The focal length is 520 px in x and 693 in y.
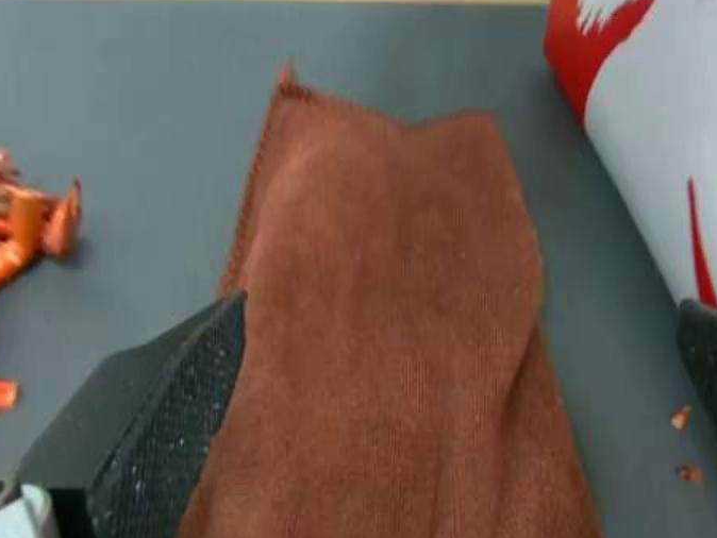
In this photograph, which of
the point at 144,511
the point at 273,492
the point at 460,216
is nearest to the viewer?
the point at 144,511

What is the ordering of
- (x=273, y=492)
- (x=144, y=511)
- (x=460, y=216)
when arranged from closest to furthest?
(x=144, y=511) < (x=273, y=492) < (x=460, y=216)

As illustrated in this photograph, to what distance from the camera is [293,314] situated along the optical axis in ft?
0.636

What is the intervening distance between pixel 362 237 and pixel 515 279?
0.206 ft

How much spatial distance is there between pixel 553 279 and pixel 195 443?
0.163 m

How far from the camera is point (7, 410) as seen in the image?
19.9cm

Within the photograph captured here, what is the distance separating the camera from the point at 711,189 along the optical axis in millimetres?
157

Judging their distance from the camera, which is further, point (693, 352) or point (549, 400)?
point (549, 400)

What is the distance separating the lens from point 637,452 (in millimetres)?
167

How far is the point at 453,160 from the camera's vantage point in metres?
0.245

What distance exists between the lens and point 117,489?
0.076 metres

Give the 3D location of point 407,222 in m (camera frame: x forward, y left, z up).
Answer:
(0.218, -0.021, 0.015)

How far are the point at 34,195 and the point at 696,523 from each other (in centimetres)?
26.1

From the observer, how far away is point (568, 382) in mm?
185

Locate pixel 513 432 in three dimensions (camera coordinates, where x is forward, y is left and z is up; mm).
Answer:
(163, -50, -40)

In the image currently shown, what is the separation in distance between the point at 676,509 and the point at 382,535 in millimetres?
95

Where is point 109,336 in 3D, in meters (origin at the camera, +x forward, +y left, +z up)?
(0.216, 0.098, -0.020)

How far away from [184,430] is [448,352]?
0.342 ft

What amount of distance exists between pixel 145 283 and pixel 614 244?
0.673 feet

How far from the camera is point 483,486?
0.499 ft

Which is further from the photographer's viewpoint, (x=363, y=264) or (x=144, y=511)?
(x=363, y=264)

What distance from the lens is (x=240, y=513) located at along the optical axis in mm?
156

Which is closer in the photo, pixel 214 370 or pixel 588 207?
pixel 214 370
